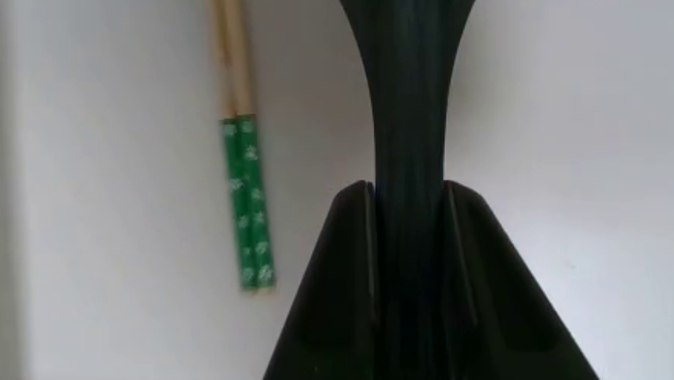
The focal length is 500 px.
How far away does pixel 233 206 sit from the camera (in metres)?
0.221

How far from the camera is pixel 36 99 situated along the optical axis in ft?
0.746

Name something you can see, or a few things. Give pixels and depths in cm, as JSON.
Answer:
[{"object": "chopsticks", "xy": [239, 103], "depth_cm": 21.7}]

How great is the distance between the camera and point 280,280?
0.760 feet

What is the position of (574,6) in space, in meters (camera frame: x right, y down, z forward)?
(0.100, -0.077, 0.209)

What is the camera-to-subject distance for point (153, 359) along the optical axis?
9.59 inches

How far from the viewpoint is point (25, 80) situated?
227mm

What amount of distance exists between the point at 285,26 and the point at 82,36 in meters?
0.086

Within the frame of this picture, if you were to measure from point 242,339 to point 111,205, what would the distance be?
0.085m

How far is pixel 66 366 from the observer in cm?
24.6

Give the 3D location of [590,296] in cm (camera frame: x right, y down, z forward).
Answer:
(11.7, 4.9, 22.3)

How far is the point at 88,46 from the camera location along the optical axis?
22.2cm

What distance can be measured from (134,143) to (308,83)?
0.265ft

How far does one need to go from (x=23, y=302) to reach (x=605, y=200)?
0.270 m

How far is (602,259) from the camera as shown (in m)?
0.221
